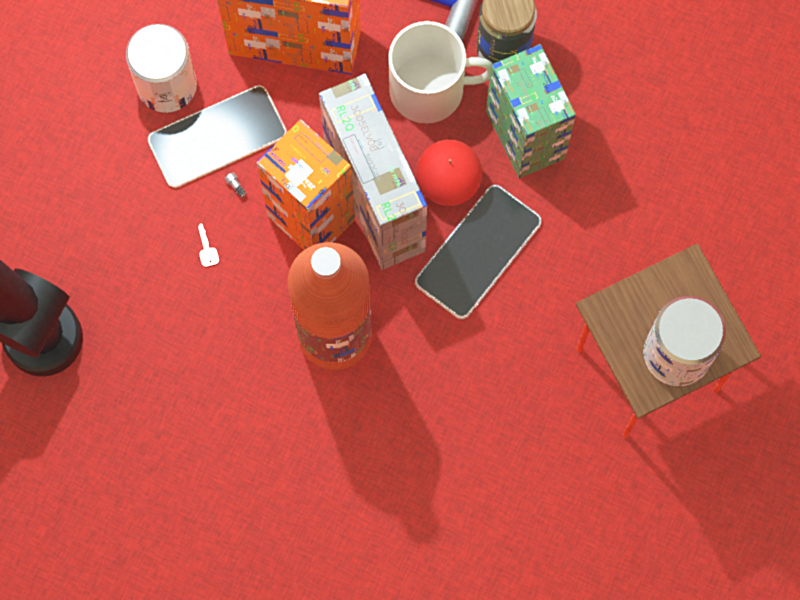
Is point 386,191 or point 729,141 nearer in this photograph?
point 386,191

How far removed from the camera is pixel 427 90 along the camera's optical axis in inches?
98.85

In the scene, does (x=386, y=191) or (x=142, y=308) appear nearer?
(x=386, y=191)

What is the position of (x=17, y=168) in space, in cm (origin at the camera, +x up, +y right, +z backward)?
(16.0, -46.5, -248.9)

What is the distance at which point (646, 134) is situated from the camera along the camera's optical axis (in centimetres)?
250.0

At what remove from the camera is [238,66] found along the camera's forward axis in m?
2.52

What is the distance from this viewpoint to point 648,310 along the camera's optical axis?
2.24m

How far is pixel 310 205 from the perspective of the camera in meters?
2.26

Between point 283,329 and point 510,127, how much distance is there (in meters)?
0.36

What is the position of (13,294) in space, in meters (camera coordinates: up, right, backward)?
(0.006, -0.422, -2.236)

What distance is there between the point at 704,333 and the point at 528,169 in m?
0.42

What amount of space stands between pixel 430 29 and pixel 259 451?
1.775 feet

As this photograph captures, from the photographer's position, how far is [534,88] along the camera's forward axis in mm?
2350

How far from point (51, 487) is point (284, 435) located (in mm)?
278

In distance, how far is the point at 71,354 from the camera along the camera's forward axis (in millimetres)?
2396

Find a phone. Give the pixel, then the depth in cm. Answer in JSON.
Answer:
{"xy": [478, 251], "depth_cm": 245.3}

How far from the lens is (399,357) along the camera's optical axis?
2428 millimetres

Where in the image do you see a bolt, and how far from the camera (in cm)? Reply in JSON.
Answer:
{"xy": [235, 184], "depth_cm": 247.0}
